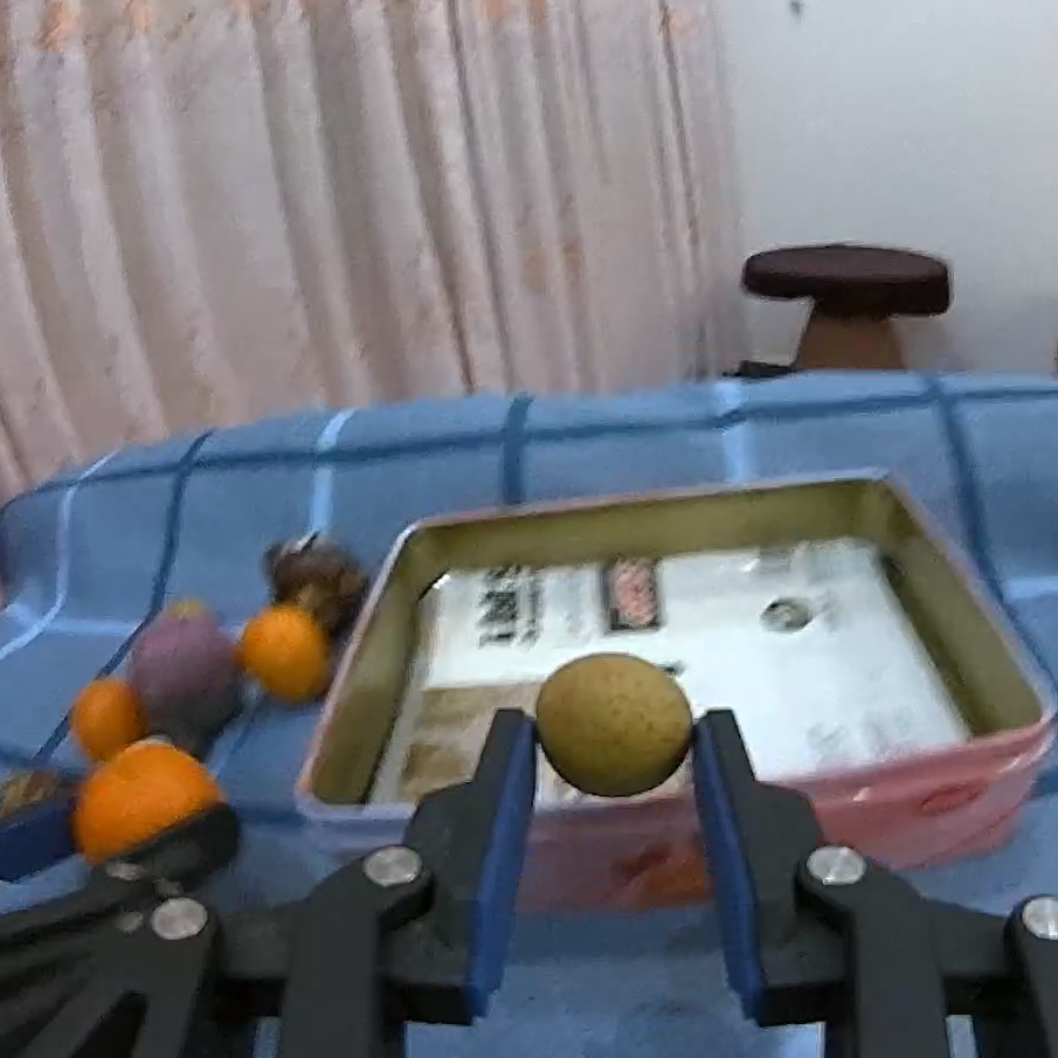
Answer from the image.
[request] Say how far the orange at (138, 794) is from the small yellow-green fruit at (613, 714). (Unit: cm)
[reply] 13.1 cm
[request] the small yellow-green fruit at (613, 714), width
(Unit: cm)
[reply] 2.7 cm
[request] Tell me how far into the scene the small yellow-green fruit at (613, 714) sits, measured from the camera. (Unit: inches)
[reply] 4.6 in
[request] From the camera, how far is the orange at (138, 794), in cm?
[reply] 14.9 cm
